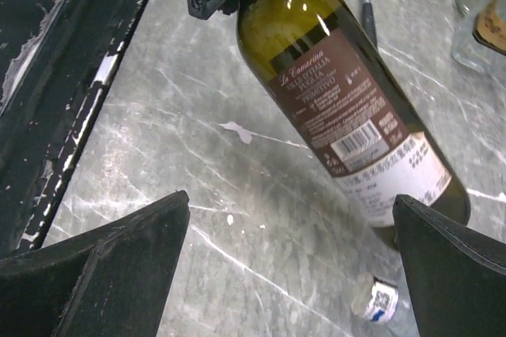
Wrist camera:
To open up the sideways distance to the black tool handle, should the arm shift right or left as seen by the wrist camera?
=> Left
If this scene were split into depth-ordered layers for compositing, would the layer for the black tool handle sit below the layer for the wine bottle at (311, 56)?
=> Yes
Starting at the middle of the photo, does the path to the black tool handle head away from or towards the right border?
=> Towards
